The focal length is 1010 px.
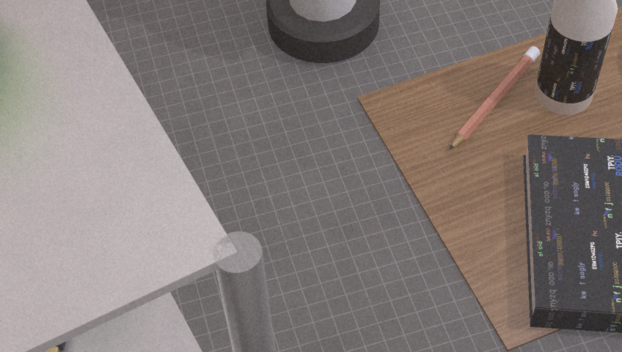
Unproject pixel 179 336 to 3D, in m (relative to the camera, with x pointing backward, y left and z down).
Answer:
(-0.752, 0.098, 0.120)

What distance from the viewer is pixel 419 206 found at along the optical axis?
0.823 m

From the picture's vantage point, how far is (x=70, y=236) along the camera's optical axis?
444 millimetres

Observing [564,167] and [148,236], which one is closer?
[148,236]

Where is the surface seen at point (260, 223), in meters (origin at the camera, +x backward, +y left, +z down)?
(-0.818, 0.041, 0.038)

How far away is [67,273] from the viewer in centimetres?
43.2

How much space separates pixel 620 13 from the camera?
3.097 feet

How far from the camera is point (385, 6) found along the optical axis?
964mm

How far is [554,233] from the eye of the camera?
0.766 m

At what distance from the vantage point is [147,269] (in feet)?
1.418

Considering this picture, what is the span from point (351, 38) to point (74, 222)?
49.6 centimetres

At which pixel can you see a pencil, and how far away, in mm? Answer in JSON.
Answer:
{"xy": [495, 96], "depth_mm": 874}

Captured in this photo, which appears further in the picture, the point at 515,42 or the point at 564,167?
the point at 515,42

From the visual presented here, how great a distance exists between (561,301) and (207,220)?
0.371m

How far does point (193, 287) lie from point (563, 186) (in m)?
0.301

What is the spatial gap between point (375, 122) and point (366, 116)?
0.012 meters

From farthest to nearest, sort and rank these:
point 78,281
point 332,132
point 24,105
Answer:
point 332,132, point 24,105, point 78,281

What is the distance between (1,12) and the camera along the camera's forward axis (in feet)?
1.741
